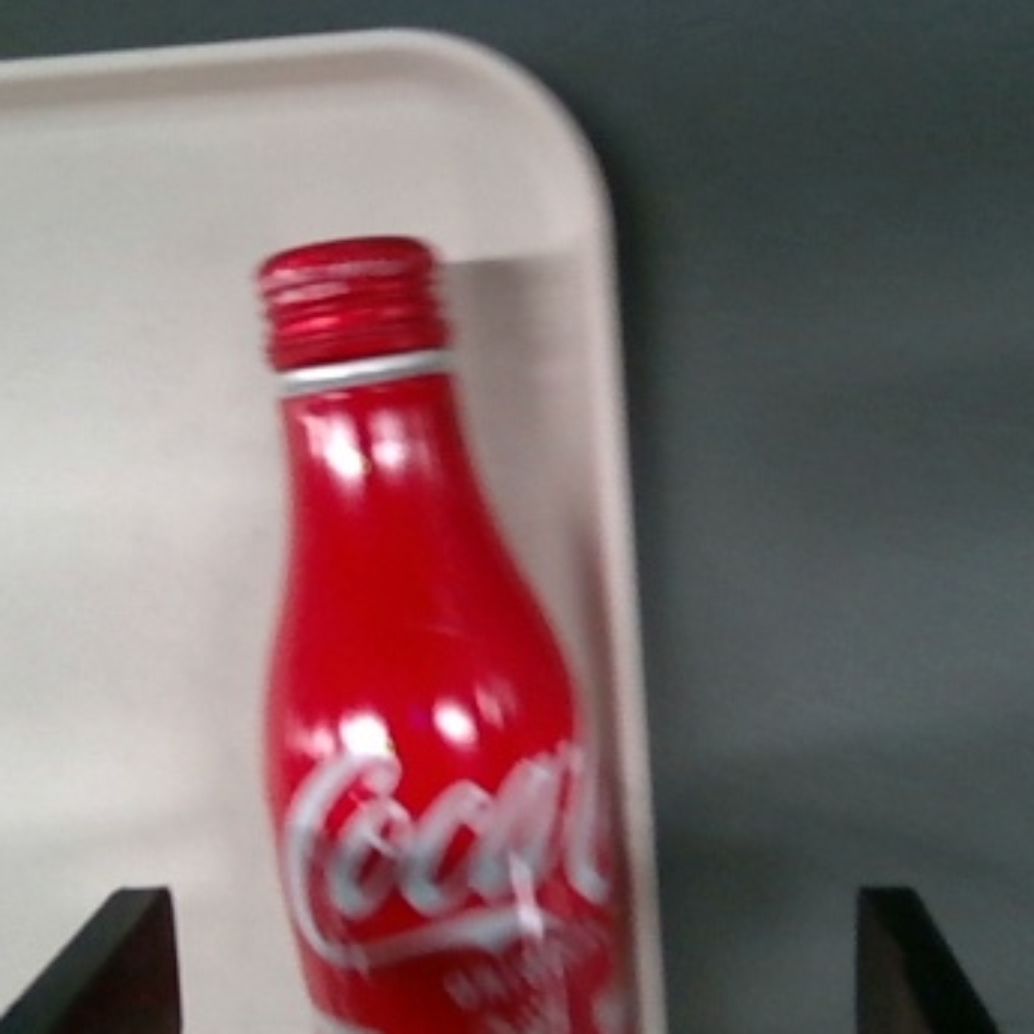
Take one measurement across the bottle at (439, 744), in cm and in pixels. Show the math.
Real size ~ 4.9 cm
Endpoints: (269, 770), (580, 723)
Apparent size = sqrt((580 - 269)**2 + (770 - 723)**2) = 315 px
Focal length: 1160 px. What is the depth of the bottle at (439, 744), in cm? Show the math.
Depth = focal length * real size / apparent size = 1160 * 4.9 / 315 = 18.0 cm
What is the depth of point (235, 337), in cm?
21.0
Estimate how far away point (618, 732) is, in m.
0.216
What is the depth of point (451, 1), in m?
0.206
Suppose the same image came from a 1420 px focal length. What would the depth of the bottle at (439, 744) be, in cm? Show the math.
Depth = focal length * real size / apparent size = 1420 * 4.9 / 315 = 22.1 cm
